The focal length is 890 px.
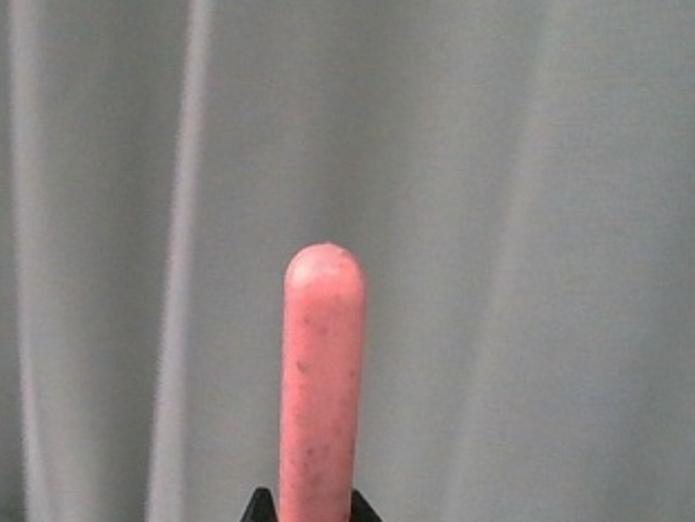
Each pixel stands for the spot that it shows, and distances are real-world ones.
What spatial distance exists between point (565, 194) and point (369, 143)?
11.3 cm

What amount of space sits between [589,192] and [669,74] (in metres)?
0.054

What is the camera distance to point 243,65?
454 mm

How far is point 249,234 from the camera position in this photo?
0.490 meters

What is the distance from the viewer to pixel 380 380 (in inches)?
20.71

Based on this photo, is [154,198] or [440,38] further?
[154,198]

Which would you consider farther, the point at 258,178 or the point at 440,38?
the point at 258,178

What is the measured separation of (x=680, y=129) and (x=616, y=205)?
0.038 m

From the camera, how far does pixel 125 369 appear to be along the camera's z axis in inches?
23.18

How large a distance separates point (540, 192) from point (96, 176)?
0.273 metres

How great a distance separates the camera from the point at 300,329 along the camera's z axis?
0.265 ft

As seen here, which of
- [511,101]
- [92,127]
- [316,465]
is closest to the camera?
[316,465]

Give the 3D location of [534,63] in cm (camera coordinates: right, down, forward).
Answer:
(7.9, -8.5, 40.5)

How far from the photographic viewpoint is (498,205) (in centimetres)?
42.2

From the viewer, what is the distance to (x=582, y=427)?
0.434m

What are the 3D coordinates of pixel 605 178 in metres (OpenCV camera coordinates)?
(0.106, -0.034, 0.393)

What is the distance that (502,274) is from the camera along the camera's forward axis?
42.1 cm

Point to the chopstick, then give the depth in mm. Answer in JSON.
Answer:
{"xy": [318, 374], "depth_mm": 81}
